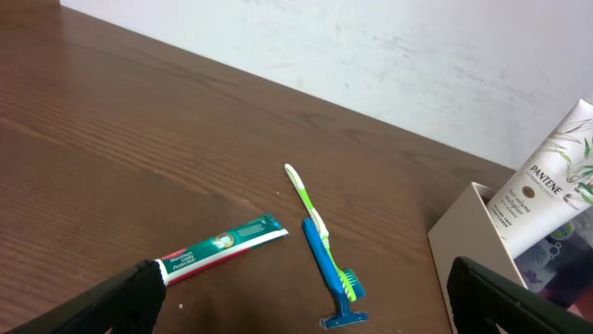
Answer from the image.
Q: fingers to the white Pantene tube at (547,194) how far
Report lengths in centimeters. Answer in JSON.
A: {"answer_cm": 26}
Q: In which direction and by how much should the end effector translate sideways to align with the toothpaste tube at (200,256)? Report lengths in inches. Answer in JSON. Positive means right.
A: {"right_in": -3}
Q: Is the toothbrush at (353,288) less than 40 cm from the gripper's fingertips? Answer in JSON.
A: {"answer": true}
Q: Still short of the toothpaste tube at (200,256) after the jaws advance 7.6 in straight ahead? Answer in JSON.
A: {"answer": false}
